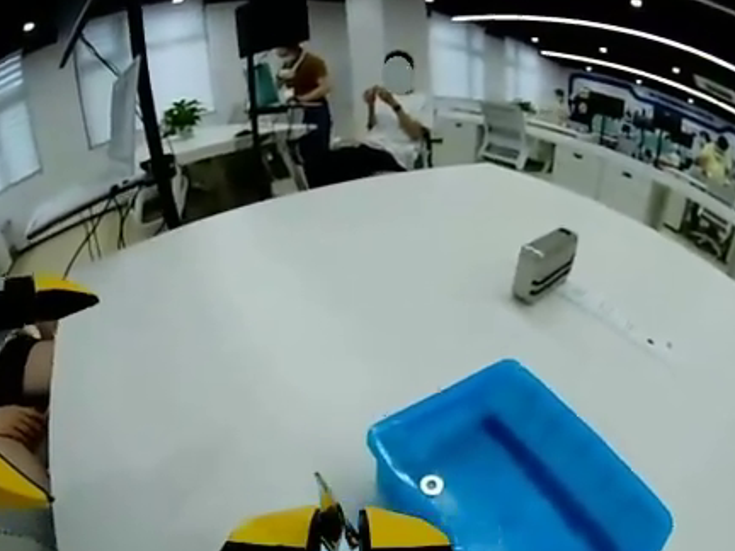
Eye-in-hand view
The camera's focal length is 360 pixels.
So is pixel column 305, row 233 further from the camera than 400 mm, would you say?
Yes.
Distance of the tweezers at column 325, row 517 from the lens, in mm?
Approx. 86 mm.
Checking: how far is pixel column 387, row 354 from my camera right now, in mm?
Approx. 311 mm.
From where this photo was taken, how far away is pixel column 540, row 56, in mm?
Approx. 4812 mm.
Give me the range from the camera to pixel column 199, row 85. (in mm)
Approx. 3429 mm.
Next, the distance between pixel column 199, row 85 and the tweezers at column 325, row 517. (in mm)
Approx. 4478 mm.
Has pixel column 242, row 216 got more than 300 mm of space between it and the camera?
Yes.
Where along the depth axis is pixel column 347, row 509, counting from the camera, in mm?
Approx. 186 mm.
